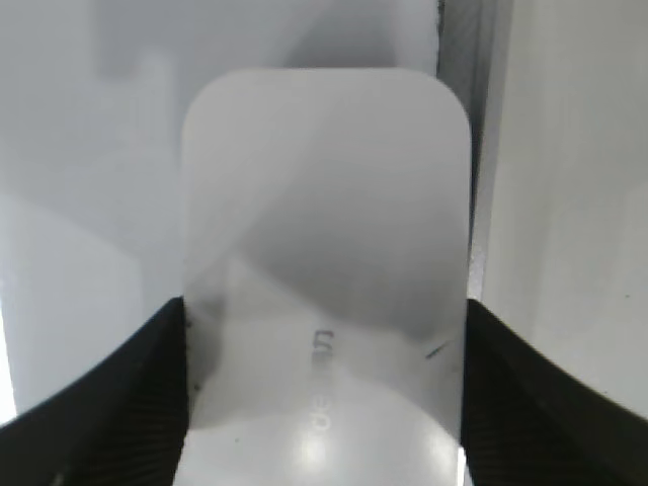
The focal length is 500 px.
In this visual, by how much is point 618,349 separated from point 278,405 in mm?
120

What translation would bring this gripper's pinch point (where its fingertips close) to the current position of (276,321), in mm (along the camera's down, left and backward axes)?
(-5, 9, 15)

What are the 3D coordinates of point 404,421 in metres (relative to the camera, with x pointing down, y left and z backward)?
(0.043, -0.017, -0.108)

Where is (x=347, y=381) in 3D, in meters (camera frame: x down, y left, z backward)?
(0.034, -0.005, -0.108)

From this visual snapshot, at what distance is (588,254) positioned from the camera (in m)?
0.156

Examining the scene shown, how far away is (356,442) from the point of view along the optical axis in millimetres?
109

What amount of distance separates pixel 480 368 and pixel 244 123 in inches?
2.67

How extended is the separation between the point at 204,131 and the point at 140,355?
4.6 cm

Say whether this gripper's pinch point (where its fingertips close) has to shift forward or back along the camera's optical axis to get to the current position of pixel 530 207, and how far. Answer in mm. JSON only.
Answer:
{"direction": "forward", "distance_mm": 30}

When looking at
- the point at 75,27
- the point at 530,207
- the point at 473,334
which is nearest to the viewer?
the point at 473,334

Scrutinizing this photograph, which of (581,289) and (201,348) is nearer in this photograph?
(201,348)

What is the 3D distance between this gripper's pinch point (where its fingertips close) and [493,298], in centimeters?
6.6

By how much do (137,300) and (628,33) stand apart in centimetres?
15.8

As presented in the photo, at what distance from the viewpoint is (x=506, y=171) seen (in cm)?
14.8

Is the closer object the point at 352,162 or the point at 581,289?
the point at 352,162

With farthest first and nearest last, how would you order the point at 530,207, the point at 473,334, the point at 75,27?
the point at 530,207 → the point at 75,27 → the point at 473,334

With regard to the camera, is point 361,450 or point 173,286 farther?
point 173,286

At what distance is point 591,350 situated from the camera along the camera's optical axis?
16.4 cm

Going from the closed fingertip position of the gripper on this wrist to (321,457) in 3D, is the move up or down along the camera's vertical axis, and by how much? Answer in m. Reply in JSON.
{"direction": "down", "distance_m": 0.026}

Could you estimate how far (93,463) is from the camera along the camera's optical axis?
64 millimetres

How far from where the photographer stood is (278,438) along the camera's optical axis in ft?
0.360

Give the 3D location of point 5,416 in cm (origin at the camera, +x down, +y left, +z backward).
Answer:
(6.0, 9.9, -15.5)

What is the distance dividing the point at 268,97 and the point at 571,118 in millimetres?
93

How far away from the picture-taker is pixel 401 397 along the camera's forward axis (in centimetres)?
10.8

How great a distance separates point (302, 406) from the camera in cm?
10.9

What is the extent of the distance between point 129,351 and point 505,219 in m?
0.112

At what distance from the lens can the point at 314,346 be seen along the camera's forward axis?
0.107 m
